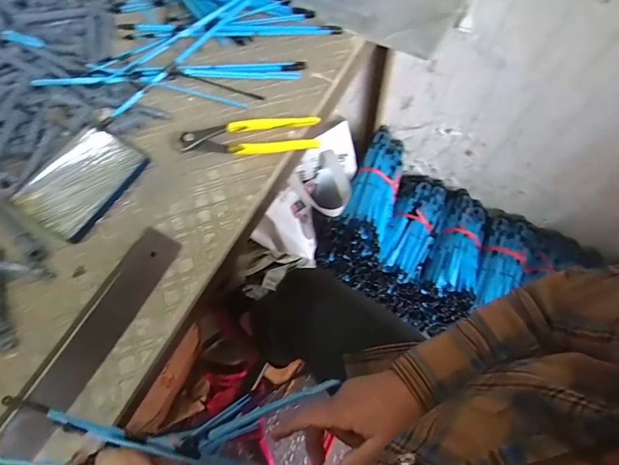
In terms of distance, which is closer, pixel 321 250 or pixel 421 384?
pixel 421 384

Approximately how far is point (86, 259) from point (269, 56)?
355mm

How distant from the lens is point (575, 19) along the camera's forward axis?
54.9cm

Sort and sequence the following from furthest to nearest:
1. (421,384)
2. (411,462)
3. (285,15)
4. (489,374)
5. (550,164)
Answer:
(550,164)
(285,15)
(421,384)
(489,374)
(411,462)

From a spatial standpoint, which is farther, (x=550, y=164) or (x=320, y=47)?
(x=550, y=164)

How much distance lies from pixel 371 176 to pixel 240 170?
458 millimetres

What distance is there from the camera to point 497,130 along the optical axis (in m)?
0.78

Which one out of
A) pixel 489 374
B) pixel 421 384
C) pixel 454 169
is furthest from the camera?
pixel 454 169

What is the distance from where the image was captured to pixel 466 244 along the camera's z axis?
87.9 centimetres

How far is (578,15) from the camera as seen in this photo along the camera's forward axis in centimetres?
54.3

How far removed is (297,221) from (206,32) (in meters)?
0.45

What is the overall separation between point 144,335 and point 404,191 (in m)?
0.78

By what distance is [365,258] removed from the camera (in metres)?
0.87

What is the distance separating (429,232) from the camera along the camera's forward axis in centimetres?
91.3

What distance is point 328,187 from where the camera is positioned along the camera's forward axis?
0.89 metres

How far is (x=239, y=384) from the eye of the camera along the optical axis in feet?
3.23

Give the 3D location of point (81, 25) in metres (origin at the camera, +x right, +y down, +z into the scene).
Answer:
(-0.306, -0.279, 0.532)

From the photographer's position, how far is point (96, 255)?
1.374 feet

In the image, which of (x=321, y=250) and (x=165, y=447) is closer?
(x=165, y=447)

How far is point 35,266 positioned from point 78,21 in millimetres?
343

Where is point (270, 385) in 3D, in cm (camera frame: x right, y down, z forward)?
(-10.4, 41.5, 105.0)

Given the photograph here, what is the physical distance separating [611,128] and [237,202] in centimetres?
66.9

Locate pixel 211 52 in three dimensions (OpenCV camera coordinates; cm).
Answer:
(-13.3, -24.5, 53.0)
